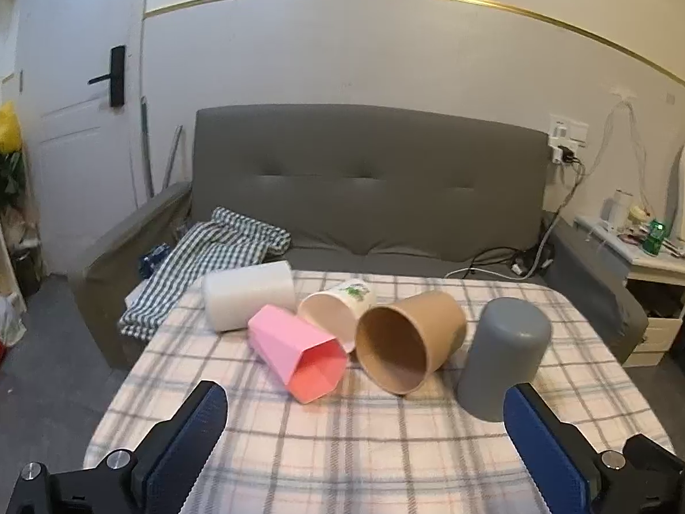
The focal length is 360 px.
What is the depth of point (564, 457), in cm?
6.8
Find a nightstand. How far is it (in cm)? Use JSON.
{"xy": [648, 261], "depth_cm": 83.2}
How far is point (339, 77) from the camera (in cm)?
99.9
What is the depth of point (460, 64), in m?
0.955
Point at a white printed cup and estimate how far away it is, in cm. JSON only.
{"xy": [336, 307], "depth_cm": 35.9}
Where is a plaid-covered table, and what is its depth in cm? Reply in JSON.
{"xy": [377, 457], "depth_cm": 26.6}
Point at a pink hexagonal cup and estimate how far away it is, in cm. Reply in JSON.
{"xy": [296, 356], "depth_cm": 28.7}
